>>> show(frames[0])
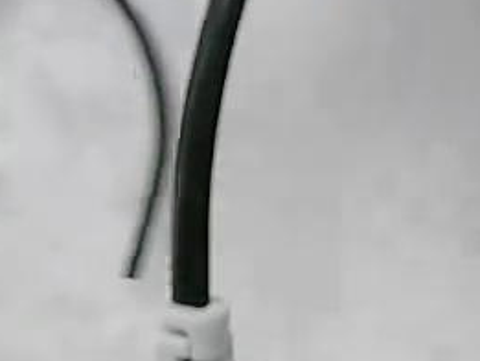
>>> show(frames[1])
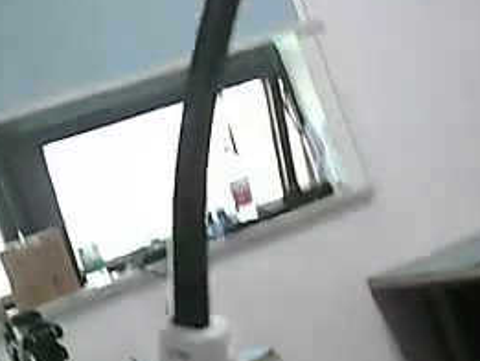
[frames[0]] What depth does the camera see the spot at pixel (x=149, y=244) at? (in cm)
21.4cm

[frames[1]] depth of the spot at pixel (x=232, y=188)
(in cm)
200.2cm

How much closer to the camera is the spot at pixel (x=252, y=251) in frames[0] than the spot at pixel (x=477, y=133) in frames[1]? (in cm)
189.2cm

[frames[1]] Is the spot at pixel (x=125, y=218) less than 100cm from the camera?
nope

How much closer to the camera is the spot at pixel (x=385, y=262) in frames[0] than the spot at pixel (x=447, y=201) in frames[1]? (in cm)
185.8cm

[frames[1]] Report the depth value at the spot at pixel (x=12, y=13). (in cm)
174.4cm

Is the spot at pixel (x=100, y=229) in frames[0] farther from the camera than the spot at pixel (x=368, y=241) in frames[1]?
nope

